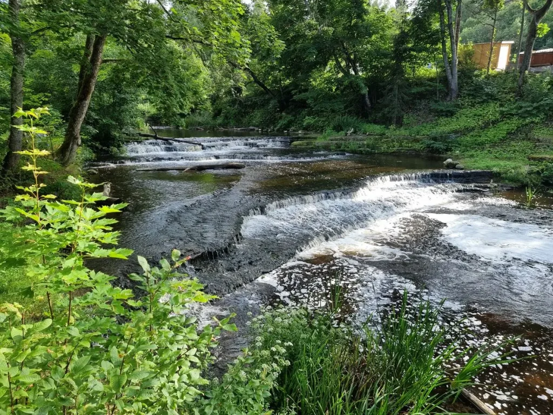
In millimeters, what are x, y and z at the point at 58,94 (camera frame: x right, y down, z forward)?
(-7394, -3811, 10812)

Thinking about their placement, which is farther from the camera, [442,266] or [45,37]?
[45,37]

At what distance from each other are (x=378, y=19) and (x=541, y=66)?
15534mm

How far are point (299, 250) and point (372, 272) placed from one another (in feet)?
4.63

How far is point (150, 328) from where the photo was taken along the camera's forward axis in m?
1.60

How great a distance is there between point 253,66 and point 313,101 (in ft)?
19.9

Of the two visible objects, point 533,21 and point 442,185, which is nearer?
point 442,185

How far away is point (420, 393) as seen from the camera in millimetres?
2242

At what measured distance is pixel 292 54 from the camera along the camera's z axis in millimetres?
23359

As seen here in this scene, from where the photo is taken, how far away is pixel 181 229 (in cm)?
609

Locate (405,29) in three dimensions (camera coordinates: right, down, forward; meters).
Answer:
(8.26, -11.36, 20.39)

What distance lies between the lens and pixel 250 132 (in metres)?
29.0

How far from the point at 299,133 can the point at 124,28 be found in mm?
18933

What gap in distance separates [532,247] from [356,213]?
364 centimetres

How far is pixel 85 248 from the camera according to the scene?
57.0 inches

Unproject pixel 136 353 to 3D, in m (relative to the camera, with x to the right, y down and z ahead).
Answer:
(-0.58, 0.60, 1.31)

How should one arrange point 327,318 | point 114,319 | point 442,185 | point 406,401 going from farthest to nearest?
1. point 442,185
2. point 327,318
3. point 406,401
4. point 114,319

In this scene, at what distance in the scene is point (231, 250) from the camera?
5668 millimetres

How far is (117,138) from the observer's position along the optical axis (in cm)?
1367

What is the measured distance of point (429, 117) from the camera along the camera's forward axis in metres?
20.1

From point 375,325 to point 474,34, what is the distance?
5990cm

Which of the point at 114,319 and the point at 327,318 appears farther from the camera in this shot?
the point at 327,318

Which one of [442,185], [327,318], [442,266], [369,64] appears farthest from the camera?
[369,64]
